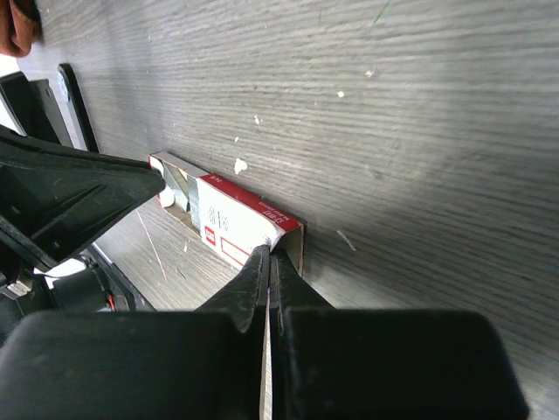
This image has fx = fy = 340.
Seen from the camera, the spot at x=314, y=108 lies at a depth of 118 mm.
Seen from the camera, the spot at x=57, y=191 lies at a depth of 191 mm.
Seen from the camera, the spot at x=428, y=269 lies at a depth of 104 mm.
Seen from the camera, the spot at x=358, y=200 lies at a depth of 116 mm.
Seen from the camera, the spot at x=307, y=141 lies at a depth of 125 mm.
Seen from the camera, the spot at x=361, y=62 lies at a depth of 100 mm.
